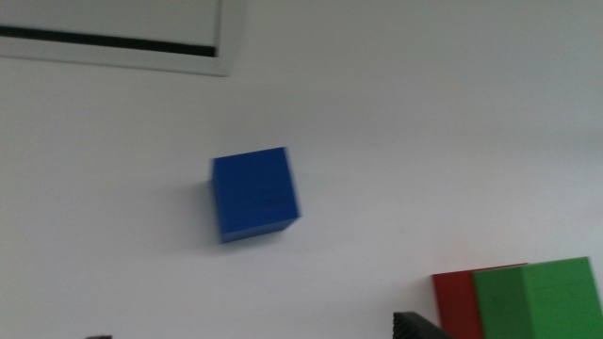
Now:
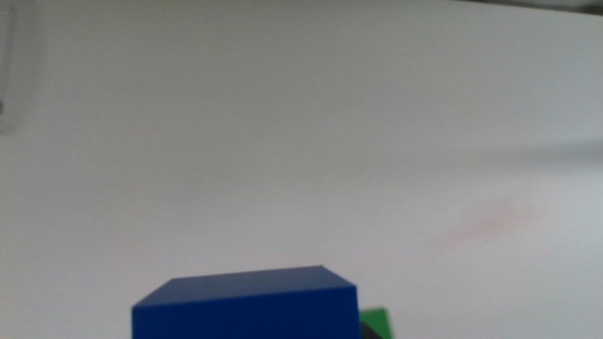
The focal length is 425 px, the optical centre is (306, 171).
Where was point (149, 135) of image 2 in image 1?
[342, 86]
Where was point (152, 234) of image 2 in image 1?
[344, 181]
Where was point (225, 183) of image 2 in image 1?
[413, 138]
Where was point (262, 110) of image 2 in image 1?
[450, 70]
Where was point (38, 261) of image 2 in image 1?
hidden
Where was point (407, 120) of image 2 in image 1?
[590, 92]
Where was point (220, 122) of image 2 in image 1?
[411, 79]
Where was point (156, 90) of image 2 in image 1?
[350, 43]
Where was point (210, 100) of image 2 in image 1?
[402, 56]
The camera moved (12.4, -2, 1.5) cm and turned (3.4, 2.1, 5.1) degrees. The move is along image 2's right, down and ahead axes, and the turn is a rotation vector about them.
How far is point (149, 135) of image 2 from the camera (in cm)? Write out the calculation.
Match in image 1: (342, 86)
Lens distortion: small
Without the rotation = (342, 86) rotated by (-3.4, -2.1, -5.1) degrees = (320, 110)
Parallax in x = 320 - 149 = 171 px
Pixels from centre = 320 - 306 = 14 px
Depth = (focal length × move right - pixels from centre × move ahead) / parallax = (425 × 12.4 - 14 × 1.5) / 171 = (5270 - 21) / 171 = 5249 / 171 = 30.7 cm
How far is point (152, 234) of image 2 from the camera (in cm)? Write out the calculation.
Match in image 1: (344, 181)
Lens distortion: small
Without the rotation = (344, 181) rotated by (-3.4, -2.1, -5.1) degrees = (330, 203)
Parallax in x = 330 - 152 = 178 px
Pixels from centre = 330 - 306 = 24 px
Depth = (focal length × move right - pixels from centre × move ahead) / parallax = (425 × 12.4 - 24 × 1.5) / 178 = (5270 - 36) / 178 = 5234 / 178 = 29.4 cm
